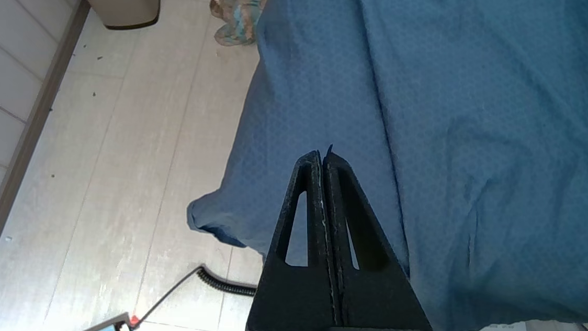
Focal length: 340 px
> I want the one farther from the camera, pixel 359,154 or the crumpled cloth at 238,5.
The crumpled cloth at 238,5.
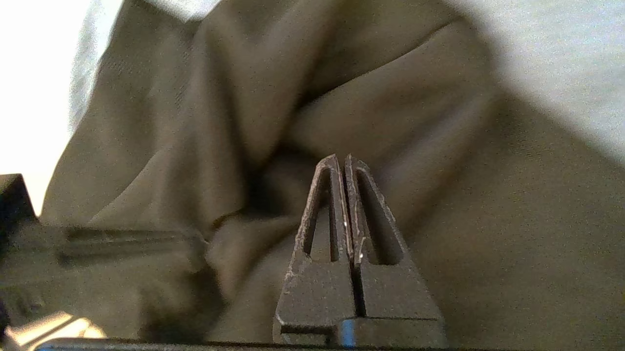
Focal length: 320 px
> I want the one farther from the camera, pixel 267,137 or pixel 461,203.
Pixel 267,137.
